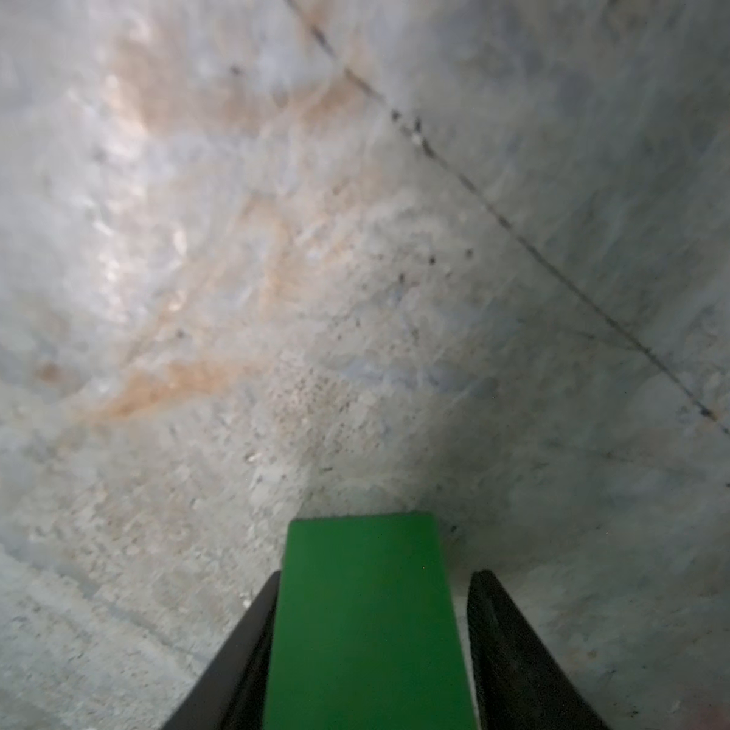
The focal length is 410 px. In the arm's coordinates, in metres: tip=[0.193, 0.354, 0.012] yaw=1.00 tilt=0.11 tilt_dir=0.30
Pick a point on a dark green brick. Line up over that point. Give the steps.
Dark green brick: pixel (365, 619)
Going straight down, the gripper lands at: (373, 564)
Offset right in the picture ~ -0.003 m
Offset up in the picture ~ 0.018 m (measured parallel to the ground, though from here the point appears below the landing spot)
Picture right, in the arm's axes = (cos(yaw), sin(yaw)) = (cos(1.00), sin(1.00)) = (0.540, 0.841)
Picture up, in the arm's axes = (-sin(yaw), cos(yaw)) = (-0.841, 0.540)
Move = offset right * picture right + offset up * picture up = -0.003 * (0.540, 0.841) + 0.018 * (-0.841, 0.540) = (-0.017, 0.007) m
Goal = tip + move = (0.193, 0.354) + (-0.017, 0.007) = (0.176, 0.361) m
Distance to move = sqrt((-0.017)**2 + 0.007**2) = 0.018 m
Lined up already (within 0.02 m)? 0.018 < 0.02, so yes
